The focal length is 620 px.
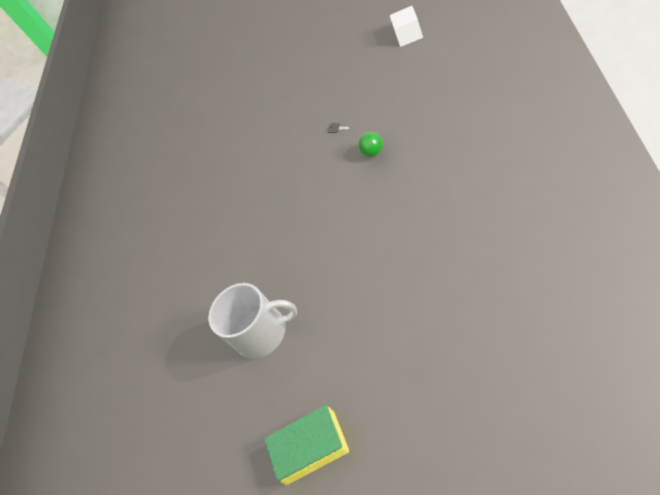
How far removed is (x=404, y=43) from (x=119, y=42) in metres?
0.866

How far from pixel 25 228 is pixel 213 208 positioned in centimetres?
40.8

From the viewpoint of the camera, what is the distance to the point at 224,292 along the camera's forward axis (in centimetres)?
93.8

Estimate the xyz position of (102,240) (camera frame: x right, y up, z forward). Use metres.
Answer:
(-0.458, 0.013, 1.240)

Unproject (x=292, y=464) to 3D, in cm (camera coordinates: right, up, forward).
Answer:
(-4.9, -28.3, 80.2)

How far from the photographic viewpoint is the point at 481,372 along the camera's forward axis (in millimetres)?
805

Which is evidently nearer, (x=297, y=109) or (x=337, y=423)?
(x=337, y=423)

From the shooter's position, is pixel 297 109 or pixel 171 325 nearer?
pixel 171 325

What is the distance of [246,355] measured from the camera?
0.940 metres

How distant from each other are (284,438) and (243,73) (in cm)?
85.8

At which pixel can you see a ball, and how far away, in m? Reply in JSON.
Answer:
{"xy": [370, 143], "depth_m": 1.057}

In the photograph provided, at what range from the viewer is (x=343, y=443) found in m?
0.805

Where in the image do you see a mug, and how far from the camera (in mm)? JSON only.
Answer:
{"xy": [240, 316], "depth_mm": 988}

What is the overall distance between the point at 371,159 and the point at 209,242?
0.330m

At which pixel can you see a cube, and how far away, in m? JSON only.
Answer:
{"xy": [406, 26], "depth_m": 1.191}

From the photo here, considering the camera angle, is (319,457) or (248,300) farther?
(248,300)

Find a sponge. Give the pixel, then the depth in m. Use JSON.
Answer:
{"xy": [305, 444], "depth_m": 0.810}

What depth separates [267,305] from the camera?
0.906 metres

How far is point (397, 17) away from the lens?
1.207 meters

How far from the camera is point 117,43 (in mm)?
1677

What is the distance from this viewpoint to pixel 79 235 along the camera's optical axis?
1.277m
